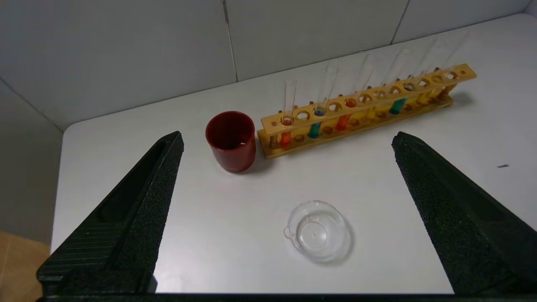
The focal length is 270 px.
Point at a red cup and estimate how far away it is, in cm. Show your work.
Location: (230, 135)
Edges: (228, 111), (232, 172)
Apparent size = √((232 - 228)² + (172 - 111)²) = 61 px
Real size ≈ 11.0 cm
Depth = focal length × real size / apparent size = 270 × 11.0 / 61 = 48.7 cm
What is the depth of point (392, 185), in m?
0.49
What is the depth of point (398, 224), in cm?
45.2
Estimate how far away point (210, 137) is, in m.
0.47
